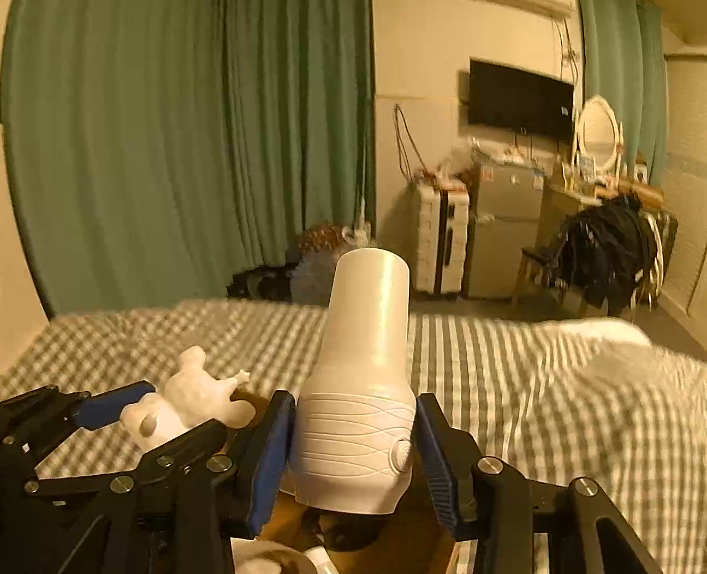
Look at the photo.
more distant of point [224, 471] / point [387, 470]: Point [387, 470].
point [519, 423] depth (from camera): 29.1 cm.
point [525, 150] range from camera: 184.2 cm.
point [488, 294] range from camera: 187.9 cm.
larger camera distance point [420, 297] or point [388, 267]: Point [420, 297].
